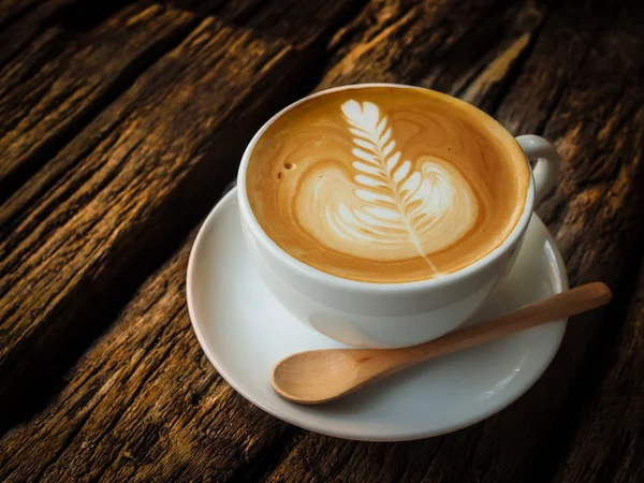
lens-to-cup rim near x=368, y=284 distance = 34.3 centimeters.
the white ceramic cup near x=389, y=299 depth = 34.5 centimeters.
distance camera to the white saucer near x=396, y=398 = 37.0 centimeters.
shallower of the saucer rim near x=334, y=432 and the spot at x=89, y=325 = The saucer rim near x=334, y=432.
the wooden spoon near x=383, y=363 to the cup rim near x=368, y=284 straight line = 4.3 centimeters.
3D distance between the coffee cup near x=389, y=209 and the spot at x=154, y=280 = 12.2 centimeters.
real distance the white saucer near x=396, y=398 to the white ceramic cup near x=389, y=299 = 4.6 centimeters.
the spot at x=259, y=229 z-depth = 36.1 centimeters.
